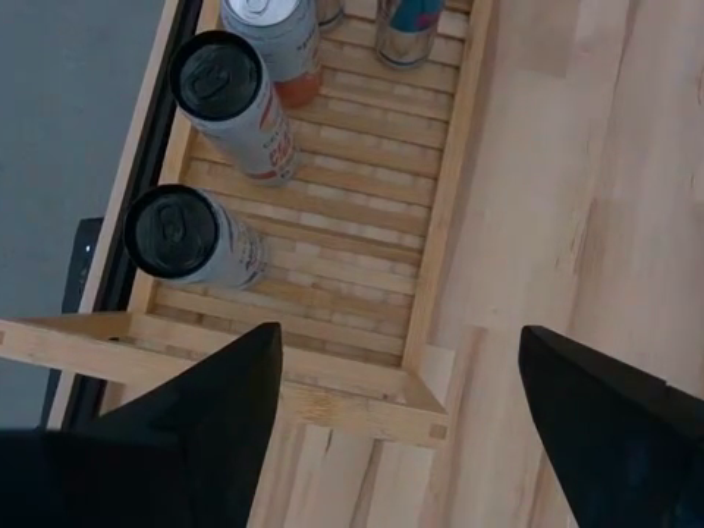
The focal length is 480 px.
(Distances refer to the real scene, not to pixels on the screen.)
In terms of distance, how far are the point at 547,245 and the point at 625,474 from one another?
0.379 meters

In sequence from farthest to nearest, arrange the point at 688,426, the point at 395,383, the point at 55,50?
1. the point at 55,50
2. the point at 395,383
3. the point at 688,426

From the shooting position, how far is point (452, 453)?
1.337ft

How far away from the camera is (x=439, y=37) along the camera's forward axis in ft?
1.435

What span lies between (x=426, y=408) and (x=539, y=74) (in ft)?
1.121

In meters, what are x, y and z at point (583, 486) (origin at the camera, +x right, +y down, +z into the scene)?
(0.041, 0.039, 0.081)

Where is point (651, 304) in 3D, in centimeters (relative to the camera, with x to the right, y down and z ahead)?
(27.0, 3.6, 41.5)

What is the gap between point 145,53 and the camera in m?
1.273

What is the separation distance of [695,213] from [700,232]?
1.8 centimetres

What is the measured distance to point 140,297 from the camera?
16.37 inches

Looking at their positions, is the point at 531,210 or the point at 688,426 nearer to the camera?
the point at 688,426

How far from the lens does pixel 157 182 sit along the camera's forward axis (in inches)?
16.85

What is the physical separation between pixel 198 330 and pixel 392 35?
0.967ft

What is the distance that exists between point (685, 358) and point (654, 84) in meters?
0.255

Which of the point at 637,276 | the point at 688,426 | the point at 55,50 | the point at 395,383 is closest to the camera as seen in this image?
the point at 688,426

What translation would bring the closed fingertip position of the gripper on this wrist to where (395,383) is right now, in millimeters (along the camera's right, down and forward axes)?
(22, 79, 283)

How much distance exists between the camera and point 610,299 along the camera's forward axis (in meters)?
0.416

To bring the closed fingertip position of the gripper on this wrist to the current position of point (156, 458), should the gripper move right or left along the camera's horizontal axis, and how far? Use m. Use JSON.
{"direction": "left", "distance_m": 0.036}

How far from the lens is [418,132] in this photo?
42.9 cm

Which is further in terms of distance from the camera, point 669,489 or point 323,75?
point 323,75

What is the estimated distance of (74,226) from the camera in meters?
1.237

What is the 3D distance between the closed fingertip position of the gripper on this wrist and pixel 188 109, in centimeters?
22.9

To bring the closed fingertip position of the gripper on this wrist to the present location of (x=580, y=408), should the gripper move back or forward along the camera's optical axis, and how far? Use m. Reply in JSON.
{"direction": "back", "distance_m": 0.027}

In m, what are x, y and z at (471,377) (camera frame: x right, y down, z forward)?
(0.105, 0.100, 0.413)

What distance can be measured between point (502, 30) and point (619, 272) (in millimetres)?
249

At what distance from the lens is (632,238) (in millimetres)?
420

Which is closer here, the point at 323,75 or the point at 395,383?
the point at 395,383
